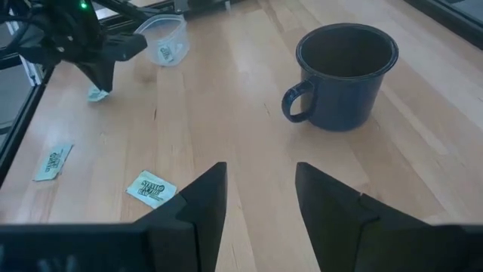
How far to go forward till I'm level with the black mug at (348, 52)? ~227 mm
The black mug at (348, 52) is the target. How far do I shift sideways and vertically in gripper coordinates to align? Right 122 mm and up 47 mm
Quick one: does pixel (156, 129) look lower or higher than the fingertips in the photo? Higher
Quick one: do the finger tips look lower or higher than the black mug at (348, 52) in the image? Lower
